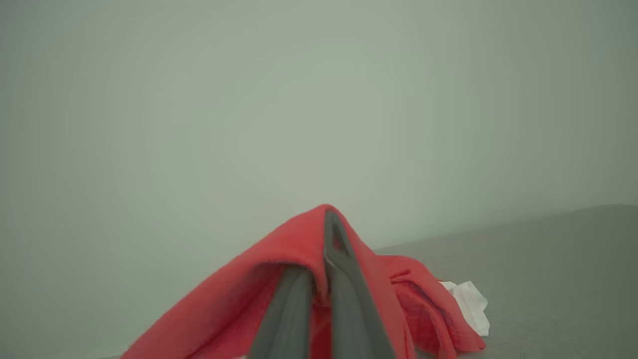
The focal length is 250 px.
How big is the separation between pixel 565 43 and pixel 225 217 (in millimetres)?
1101

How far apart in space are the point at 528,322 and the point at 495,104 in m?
0.62

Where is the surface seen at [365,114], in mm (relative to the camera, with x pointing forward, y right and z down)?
(640, 123, -222)

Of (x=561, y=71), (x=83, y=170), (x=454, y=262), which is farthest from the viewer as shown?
(x=561, y=71)

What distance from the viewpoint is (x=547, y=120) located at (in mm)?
744

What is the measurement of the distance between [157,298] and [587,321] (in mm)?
916

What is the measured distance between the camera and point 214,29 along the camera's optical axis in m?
0.53

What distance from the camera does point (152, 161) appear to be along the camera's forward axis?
1.930ft

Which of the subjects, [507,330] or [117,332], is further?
[117,332]

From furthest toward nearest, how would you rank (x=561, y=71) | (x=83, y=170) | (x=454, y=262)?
(x=561, y=71), (x=83, y=170), (x=454, y=262)

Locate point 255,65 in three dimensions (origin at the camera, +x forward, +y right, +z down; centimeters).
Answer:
(56.3, -14.5, -31.0)

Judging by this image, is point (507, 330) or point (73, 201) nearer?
point (507, 330)

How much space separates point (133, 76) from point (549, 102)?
1.14m

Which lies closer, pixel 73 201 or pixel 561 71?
pixel 73 201

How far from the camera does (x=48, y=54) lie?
1.592 feet

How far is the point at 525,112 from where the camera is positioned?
721 millimetres

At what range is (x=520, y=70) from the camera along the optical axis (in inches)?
26.58

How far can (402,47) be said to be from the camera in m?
0.60

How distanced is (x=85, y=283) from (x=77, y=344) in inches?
8.89

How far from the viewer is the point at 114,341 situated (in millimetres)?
711

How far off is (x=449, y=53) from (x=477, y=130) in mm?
234

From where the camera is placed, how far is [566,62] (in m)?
0.69

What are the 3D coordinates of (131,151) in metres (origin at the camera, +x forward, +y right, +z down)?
(0.574, -0.441, -0.113)
